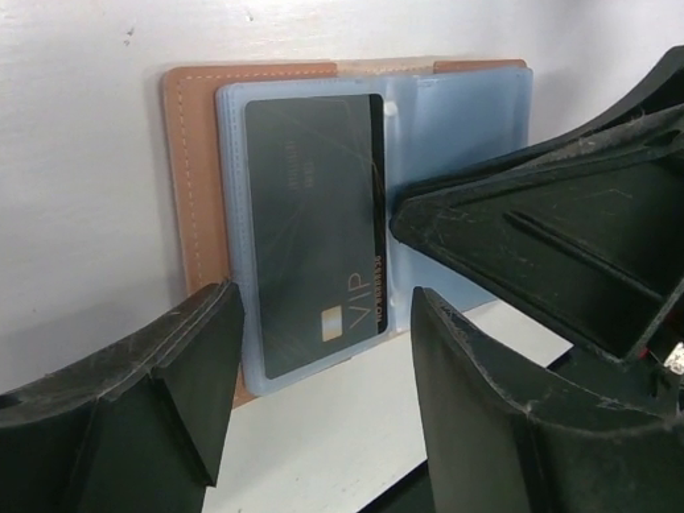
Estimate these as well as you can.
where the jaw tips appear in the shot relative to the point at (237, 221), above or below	below
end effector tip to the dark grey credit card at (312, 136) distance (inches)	2.1
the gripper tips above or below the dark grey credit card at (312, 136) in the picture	below
